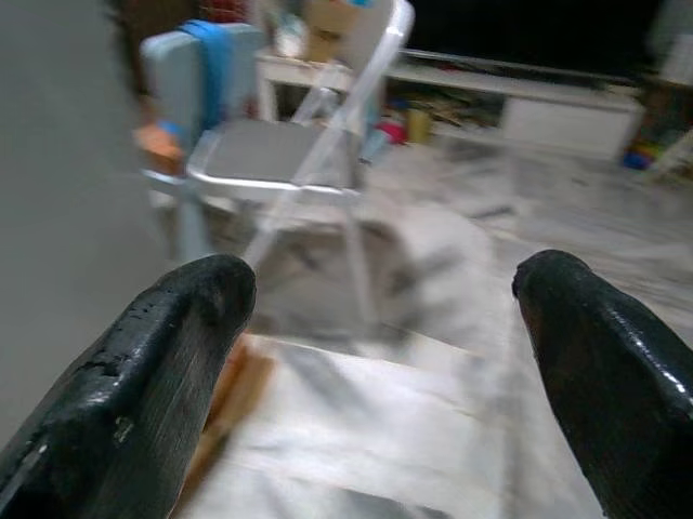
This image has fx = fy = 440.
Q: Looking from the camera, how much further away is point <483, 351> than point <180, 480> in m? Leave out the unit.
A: 1.039
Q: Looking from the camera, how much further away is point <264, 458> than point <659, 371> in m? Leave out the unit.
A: 0.803
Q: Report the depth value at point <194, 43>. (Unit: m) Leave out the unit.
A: 0.973
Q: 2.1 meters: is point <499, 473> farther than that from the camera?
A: Nope.
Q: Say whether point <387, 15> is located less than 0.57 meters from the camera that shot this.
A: Nope.
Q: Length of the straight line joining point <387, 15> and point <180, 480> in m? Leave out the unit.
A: 0.991
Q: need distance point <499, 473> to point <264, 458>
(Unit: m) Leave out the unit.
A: 0.471
